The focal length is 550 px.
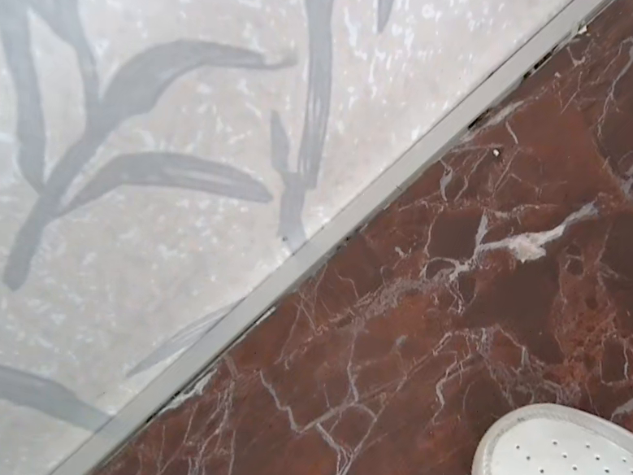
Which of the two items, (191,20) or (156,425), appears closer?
(191,20)

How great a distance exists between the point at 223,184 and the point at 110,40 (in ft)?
0.370

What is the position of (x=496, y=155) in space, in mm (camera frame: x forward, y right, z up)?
(412, 139, 57)

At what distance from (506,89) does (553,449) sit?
11.31 inches

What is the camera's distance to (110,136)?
332 mm

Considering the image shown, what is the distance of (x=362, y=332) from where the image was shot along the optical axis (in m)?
0.384

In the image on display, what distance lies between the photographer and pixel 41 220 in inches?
13.26

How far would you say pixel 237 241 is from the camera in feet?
1.395

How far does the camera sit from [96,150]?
33.2 centimetres

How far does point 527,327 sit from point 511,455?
0.101 metres

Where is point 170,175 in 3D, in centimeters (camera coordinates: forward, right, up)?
(36.7, -9.0, 3.5)

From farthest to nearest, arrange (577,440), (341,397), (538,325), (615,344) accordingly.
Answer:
1. (341,397)
2. (538,325)
3. (615,344)
4. (577,440)

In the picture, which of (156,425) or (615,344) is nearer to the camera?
(615,344)

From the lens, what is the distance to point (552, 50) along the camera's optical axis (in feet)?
1.460

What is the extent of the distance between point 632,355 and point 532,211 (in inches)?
4.55

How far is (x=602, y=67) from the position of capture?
1.361 feet

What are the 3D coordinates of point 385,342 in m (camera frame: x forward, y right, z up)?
(0.373, 0.050, -0.069)

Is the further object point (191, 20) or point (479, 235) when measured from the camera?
point (479, 235)

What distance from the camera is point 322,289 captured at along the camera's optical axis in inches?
16.22

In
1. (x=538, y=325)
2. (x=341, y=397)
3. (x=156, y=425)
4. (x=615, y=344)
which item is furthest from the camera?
(x=156, y=425)

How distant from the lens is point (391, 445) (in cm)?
33.9

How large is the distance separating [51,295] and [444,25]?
0.326 metres

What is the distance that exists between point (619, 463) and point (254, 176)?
11.18 inches
